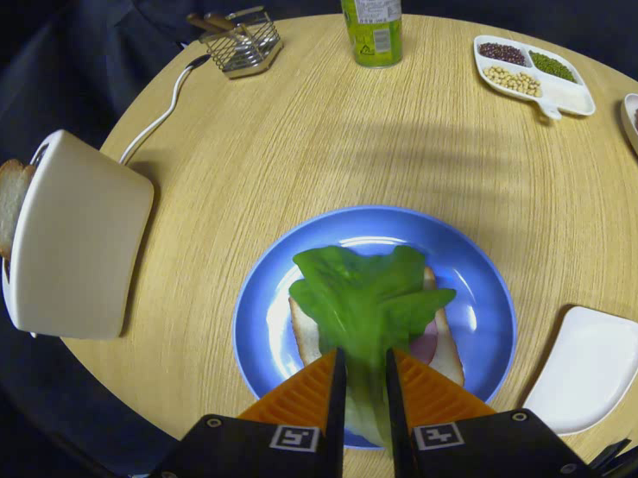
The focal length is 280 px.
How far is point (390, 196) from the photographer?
24.1cm

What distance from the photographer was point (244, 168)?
0.294 m

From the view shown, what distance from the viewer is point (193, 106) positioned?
1.210 feet

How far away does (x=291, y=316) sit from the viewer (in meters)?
0.221

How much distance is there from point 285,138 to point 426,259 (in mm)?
208

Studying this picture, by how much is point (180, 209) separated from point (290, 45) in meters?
0.350

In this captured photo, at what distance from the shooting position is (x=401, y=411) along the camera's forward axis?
3.26 inches

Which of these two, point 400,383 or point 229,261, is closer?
point 400,383

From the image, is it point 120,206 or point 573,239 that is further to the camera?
point 120,206

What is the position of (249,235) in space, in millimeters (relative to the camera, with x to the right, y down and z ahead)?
(-67, -3, 267)

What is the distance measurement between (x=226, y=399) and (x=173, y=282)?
0.149 meters

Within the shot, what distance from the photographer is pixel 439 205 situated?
226 mm

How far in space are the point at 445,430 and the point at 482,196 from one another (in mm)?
221

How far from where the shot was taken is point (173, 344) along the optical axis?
0.260 m

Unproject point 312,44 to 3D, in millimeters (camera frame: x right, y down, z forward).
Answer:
(-27, -356, 352)

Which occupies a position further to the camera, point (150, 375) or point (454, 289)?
point (150, 375)

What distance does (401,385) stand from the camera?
0.103m
